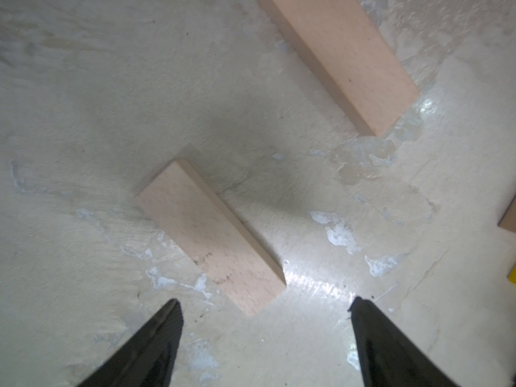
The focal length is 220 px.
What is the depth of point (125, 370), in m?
0.061
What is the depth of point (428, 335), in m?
0.156
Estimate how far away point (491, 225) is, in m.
0.143
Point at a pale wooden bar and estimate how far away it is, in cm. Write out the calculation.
Pixel: (207, 234)
Endpoints: (155, 176), (272, 300)
Size in pixels = √((272 - 155)² + (300 - 176)²) = 170 px
Real size ≈ 8.9 cm
Depth = focal length · real size / size in pixels = 220 · 8.9 / 170 = 11.5 cm
